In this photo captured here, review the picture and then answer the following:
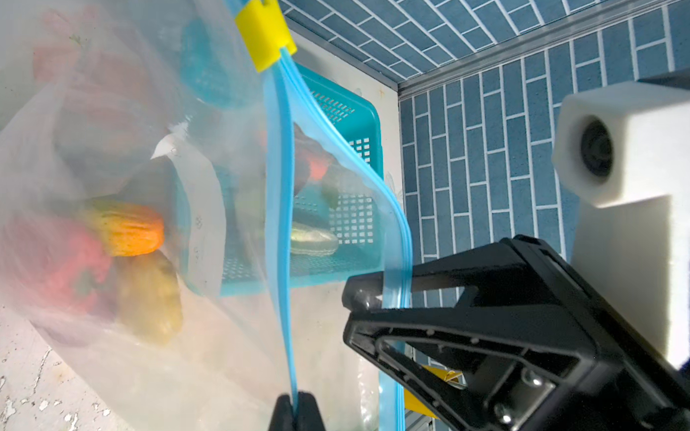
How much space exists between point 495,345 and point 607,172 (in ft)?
0.217

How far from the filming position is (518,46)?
0.772 metres

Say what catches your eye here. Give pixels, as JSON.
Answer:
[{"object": "zipper", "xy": [277, 200]}, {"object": "large clear plastic zip-top bag", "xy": [161, 343]}, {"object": "colourful toy vegetables", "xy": [127, 229]}]

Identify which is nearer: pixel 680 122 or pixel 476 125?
pixel 680 122

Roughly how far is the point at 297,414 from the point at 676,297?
0.125 m

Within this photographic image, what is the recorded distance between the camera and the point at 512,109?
0.790 m

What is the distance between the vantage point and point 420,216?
2.994ft

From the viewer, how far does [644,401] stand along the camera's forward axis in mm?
120

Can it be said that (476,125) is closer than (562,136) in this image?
No

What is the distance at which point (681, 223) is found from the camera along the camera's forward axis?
0.111m

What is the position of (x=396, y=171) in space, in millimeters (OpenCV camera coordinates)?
(118, -100, 846)

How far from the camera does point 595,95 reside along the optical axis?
118 millimetres

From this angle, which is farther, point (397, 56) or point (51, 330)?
point (397, 56)

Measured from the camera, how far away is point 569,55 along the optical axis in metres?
0.735

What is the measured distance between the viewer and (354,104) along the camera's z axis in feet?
1.713

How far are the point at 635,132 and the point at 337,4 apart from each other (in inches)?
22.79

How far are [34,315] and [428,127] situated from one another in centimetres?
85.7

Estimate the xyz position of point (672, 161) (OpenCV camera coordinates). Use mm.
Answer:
(85, -14, 104)
